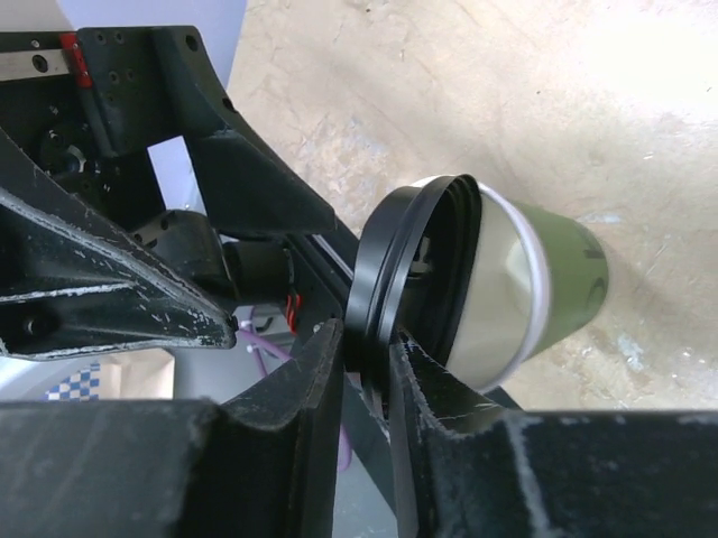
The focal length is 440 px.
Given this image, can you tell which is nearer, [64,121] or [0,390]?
[64,121]

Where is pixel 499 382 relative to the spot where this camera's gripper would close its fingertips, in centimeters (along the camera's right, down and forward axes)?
(4.8, 2.0, 0.7)

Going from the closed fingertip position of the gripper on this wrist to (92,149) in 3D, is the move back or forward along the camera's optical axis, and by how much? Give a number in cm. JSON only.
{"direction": "forward", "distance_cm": 4.3}

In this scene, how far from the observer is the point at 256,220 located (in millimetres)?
229

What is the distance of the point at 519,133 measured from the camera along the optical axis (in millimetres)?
264

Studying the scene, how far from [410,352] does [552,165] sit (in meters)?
0.188

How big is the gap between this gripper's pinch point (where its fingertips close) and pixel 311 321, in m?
0.279

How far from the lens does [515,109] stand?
0.871 feet

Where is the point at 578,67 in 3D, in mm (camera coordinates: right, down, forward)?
(114, -113, 237)

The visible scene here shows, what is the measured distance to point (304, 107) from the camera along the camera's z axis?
43.0 centimetres

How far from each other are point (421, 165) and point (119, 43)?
20.0 cm

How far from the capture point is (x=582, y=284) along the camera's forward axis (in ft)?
0.607

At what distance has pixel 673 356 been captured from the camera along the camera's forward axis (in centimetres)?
21.0

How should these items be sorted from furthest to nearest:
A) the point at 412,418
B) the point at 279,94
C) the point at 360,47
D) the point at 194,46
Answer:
the point at 279,94 > the point at 360,47 > the point at 194,46 > the point at 412,418

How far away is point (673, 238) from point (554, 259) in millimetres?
95

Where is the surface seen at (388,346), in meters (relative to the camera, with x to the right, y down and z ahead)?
(0.006, 0.020, 0.122)

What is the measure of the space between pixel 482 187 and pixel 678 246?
11.6cm

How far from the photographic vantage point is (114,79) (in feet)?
0.608

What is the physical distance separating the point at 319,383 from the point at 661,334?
19.7 cm

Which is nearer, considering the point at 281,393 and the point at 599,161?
the point at 281,393

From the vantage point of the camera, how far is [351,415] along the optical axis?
0.383 m

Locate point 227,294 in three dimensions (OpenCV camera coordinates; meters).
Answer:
(-0.115, 0.015, 0.362)

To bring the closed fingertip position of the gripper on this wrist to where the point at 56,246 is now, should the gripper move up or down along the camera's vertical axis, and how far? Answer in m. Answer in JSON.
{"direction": "up", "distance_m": 0.027}

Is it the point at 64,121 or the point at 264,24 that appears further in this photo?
the point at 264,24

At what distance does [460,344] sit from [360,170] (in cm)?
25.4

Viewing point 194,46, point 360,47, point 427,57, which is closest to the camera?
point 194,46

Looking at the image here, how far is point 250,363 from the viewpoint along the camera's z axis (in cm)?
52.1
